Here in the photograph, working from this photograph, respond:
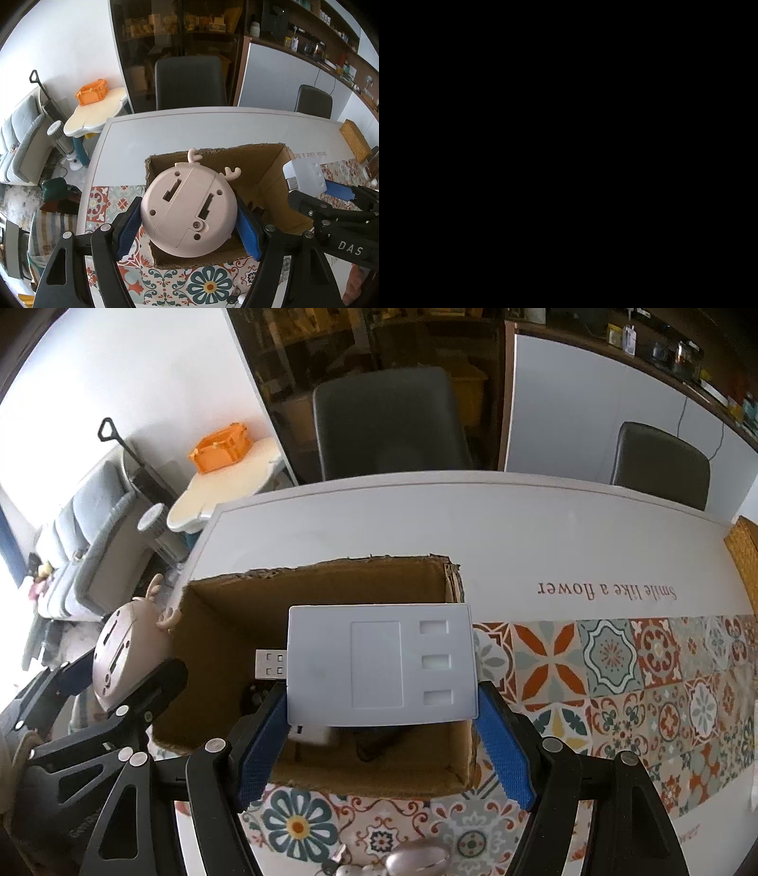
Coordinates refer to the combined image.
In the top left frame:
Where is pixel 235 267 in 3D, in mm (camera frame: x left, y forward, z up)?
(-96, 227, -218)

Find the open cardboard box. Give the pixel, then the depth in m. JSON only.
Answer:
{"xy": [267, 166], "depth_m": 0.262}

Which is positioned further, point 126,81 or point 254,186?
point 126,81

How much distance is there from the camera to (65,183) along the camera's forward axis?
325 mm

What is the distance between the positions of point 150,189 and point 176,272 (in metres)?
0.239

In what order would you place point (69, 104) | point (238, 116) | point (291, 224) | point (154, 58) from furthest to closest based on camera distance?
point (69, 104) → point (154, 58) → point (238, 116) → point (291, 224)

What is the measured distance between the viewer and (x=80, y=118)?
0.942 metres

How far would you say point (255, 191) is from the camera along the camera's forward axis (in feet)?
1.022

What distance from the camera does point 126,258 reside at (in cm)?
23.9

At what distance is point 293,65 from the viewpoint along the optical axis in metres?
0.670

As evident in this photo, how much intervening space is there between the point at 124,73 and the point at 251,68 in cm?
87.2

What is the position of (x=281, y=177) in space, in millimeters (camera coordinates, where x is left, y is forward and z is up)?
(-176, 231, -31)

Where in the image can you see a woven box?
(355,140)

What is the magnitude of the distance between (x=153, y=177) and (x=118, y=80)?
1.387m

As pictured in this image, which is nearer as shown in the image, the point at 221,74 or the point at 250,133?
the point at 250,133

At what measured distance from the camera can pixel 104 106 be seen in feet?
3.280

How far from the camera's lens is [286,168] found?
0.127 m

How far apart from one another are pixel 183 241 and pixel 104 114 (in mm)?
1140

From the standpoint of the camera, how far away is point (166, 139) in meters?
0.428
